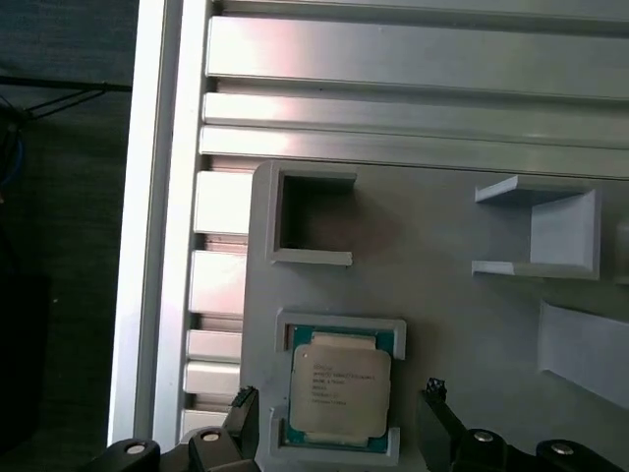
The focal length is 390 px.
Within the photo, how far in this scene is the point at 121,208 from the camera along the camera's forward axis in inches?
41.00

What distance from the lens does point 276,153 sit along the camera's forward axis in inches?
7.70

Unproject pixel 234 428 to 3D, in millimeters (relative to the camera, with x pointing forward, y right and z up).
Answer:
(112, -23, -54)

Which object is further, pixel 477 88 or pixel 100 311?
pixel 100 311

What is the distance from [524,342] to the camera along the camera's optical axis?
7.23 inches

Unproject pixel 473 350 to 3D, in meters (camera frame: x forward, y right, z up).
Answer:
(0.184, 0.076, -0.052)

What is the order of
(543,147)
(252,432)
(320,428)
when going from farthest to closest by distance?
(543,147) > (320,428) > (252,432)

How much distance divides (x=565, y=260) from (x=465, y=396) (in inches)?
3.05

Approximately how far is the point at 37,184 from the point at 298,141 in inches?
44.90

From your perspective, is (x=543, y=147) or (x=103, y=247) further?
(x=103, y=247)

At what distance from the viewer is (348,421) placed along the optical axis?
0.170 m

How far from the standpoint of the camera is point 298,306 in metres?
0.186

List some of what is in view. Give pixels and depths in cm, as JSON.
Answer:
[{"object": "cpu", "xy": [339, 388], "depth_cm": 16.9}]

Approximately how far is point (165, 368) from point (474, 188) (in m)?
0.175

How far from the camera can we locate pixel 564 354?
0.168 metres

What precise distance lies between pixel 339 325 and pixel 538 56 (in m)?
0.165

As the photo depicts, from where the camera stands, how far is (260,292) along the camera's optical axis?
0.613 feet

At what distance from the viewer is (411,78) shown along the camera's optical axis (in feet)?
0.634
